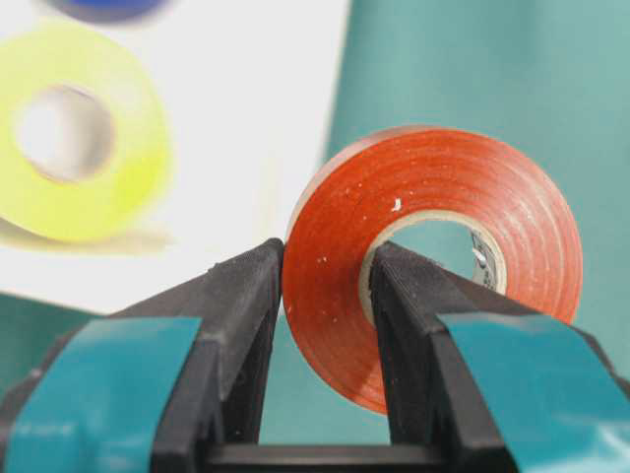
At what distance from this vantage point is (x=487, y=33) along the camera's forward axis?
0.871 feet

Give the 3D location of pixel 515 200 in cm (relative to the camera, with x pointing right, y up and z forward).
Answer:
(4.6, 0.7, 13.6)

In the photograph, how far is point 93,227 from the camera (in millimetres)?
225

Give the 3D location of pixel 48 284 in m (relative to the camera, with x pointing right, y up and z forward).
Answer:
(-0.086, -0.017, 0.210)

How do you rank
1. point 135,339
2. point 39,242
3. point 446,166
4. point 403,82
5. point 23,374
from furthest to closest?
point 403,82
point 23,374
point 39,242
point 446,166
point 135,339

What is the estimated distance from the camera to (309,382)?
0.250 meters

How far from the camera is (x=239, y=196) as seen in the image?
251 millimetres

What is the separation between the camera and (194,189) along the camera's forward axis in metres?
0.253

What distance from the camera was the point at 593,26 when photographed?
0.881ft

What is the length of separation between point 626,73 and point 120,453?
0.889ft

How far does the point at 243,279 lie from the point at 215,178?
0.449ft

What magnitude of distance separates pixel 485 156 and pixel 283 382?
14.7 cm

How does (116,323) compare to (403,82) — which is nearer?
(116,323)

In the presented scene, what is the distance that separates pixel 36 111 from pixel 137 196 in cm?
4.5

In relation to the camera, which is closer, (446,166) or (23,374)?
(446,166)

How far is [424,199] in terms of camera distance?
0.136m

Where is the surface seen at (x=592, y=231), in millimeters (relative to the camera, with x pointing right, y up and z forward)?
(120, 1, 261)

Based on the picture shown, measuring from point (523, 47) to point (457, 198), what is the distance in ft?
0.525

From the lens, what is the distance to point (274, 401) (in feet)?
0.817

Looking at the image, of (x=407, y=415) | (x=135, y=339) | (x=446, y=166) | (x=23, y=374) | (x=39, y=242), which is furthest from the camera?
(x=23, y=374)

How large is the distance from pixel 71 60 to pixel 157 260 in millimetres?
77

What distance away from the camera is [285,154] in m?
0.217

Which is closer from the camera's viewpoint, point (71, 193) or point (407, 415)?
point (407, 415)
